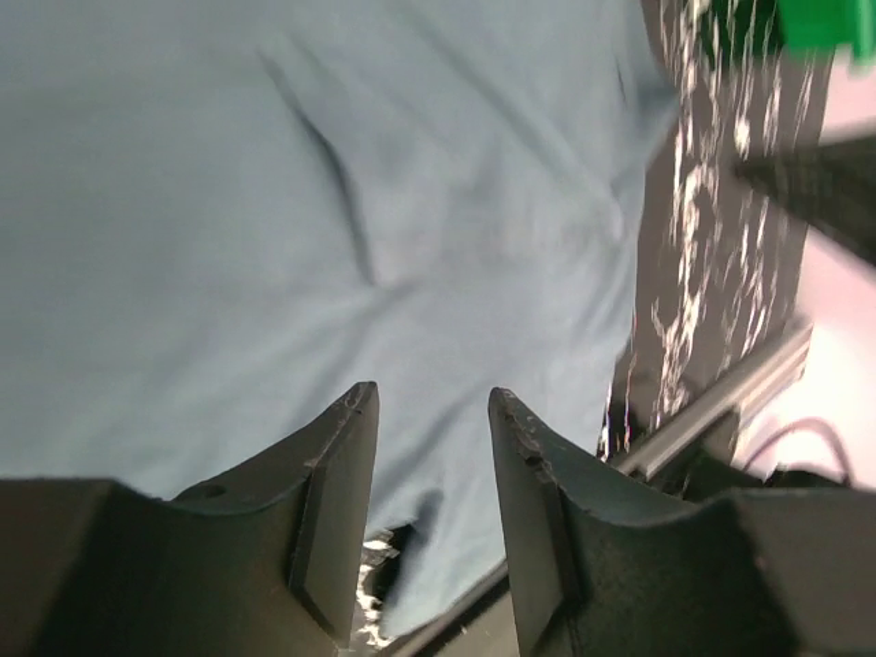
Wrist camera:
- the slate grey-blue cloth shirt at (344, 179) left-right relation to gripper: left
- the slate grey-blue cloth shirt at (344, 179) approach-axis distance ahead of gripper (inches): 4.7
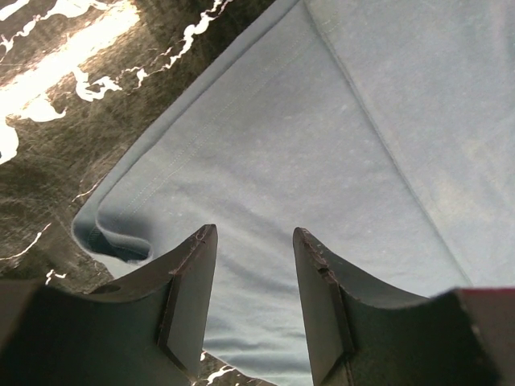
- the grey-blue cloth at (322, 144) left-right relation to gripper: right
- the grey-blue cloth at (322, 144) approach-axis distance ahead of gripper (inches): 3.7
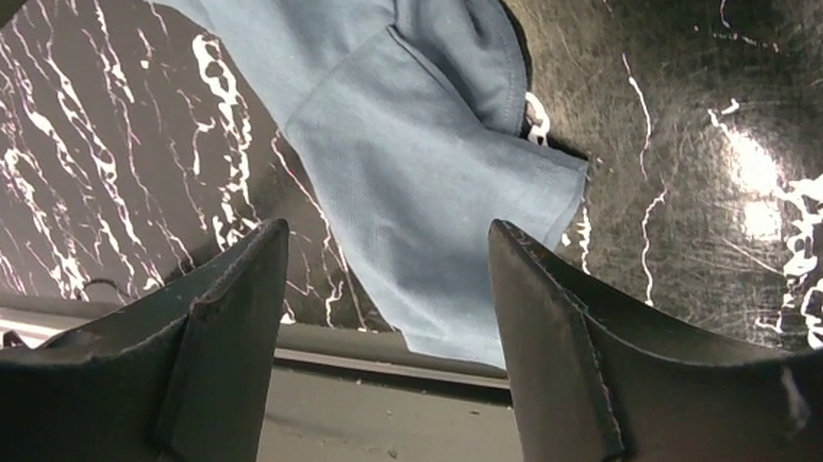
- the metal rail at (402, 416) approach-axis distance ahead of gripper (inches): 1.2
